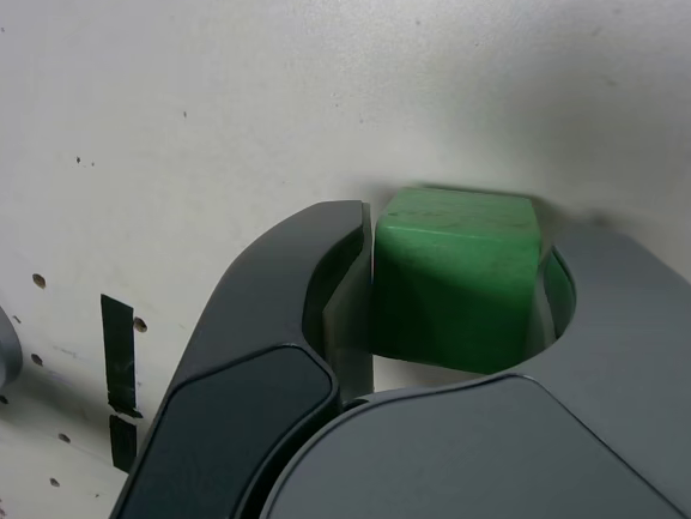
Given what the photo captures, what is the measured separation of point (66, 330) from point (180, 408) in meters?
0.245

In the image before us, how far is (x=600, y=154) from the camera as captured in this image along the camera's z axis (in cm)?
13.4

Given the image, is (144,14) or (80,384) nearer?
(144,14)

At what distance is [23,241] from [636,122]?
0.279m

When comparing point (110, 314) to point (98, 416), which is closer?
point (110, 314)

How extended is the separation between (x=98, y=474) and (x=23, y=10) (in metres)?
0.304

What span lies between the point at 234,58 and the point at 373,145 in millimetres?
56

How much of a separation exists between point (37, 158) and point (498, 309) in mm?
213

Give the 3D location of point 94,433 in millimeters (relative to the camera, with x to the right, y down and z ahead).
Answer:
(-169, 117, 315)

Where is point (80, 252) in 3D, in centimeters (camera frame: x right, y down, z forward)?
(-13.2, -0.4, 23.5)

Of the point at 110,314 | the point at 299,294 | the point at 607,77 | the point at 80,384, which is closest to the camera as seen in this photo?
the point at 299,294

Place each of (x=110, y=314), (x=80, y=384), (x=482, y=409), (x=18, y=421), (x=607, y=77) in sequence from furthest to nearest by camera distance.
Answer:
(x=18, y=421) > (x=80, y=384) > (x=110, y=314) > (x=607, y=77) > (x=482, y=409)

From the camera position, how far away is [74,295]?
9.99 inches

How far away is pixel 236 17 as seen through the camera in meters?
0.152

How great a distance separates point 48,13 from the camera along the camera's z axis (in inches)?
6.95

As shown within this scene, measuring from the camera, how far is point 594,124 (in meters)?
0.131

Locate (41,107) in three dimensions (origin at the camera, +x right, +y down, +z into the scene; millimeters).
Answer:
(-128, -64, 199)

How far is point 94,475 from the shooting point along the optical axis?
34.3cm

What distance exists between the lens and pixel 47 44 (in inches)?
7.22

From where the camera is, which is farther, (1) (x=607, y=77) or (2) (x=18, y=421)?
(2) (x=18, y=421)

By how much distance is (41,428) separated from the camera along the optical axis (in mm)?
339

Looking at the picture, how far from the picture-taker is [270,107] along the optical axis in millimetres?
163

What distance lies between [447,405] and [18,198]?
24.9 cm
